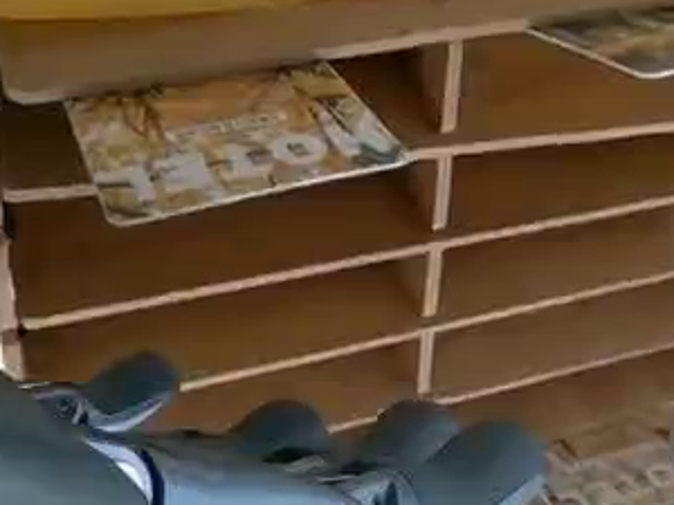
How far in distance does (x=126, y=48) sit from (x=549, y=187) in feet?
0.376

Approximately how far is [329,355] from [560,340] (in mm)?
74

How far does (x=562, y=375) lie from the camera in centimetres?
29.1

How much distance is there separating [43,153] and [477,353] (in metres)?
0.133

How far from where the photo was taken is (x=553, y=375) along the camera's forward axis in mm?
269

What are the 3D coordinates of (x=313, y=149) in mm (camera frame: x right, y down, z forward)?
(-4, -18, 166)

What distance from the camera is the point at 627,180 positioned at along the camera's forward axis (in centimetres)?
24.7

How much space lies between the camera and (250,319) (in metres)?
0.233

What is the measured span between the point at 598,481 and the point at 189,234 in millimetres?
134

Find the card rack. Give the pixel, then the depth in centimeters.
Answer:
(367, 200), 22.7 centimeters

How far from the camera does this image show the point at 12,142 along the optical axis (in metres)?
0.183

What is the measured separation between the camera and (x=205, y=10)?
18.2 centimetres

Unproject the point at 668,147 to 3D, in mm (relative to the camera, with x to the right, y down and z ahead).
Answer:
(86, -28, 256)

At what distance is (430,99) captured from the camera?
21.1cm

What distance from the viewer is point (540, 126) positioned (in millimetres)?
217
